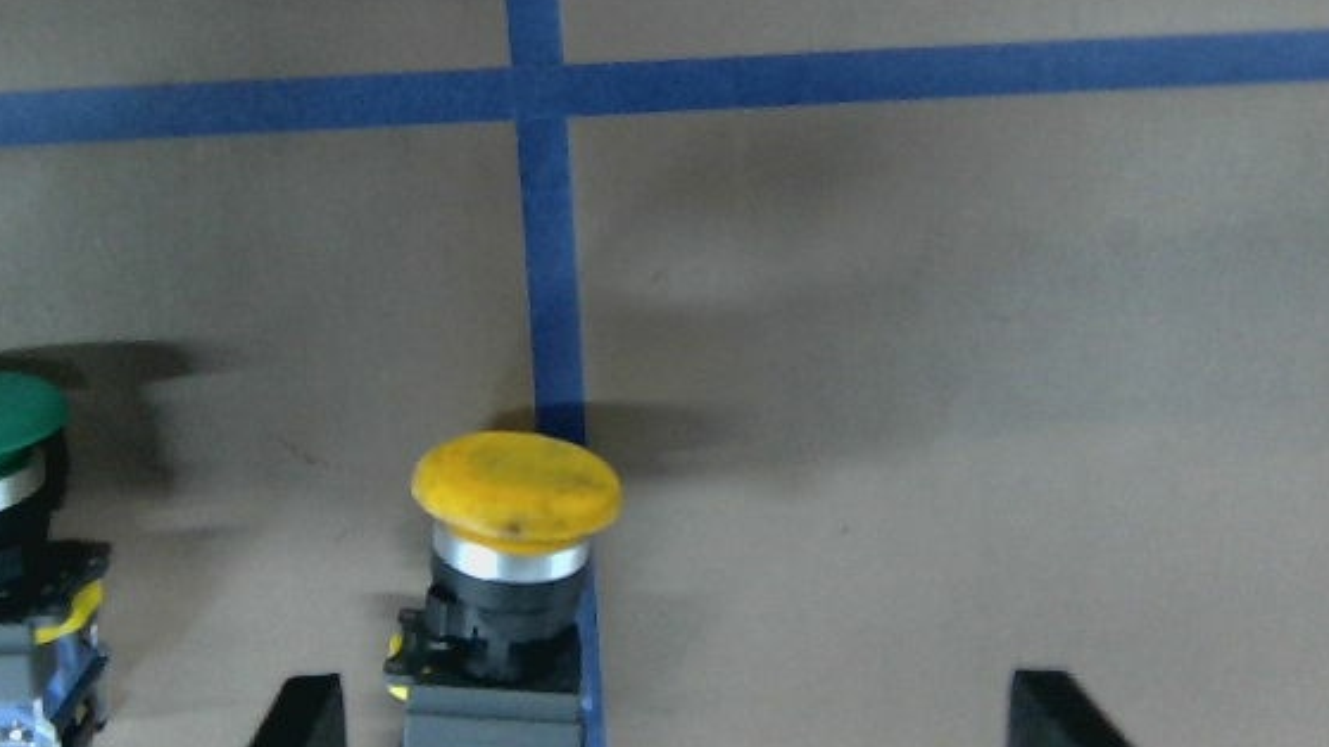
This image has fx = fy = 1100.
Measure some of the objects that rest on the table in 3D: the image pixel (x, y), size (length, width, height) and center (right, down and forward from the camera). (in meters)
- yellow push button: [505, 491], [0.036, 0.015, 0.035], [-0.027, 0.019, 0.207] m

